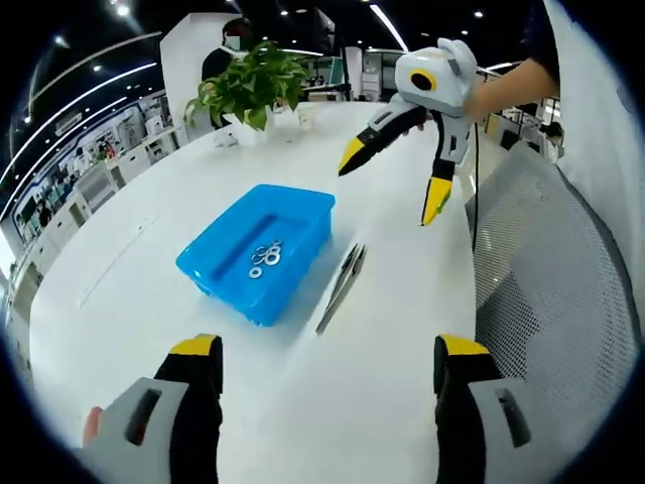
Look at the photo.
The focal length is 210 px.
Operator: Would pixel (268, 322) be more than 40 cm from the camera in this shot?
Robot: no
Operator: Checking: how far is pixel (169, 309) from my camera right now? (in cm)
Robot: 20.1 cm
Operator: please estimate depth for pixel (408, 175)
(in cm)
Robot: 40.1 cm
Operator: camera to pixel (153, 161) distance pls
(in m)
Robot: 2.652 m
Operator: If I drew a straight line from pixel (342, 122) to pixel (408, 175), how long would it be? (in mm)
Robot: 544 mm
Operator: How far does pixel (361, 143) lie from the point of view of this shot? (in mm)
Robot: 225 mm
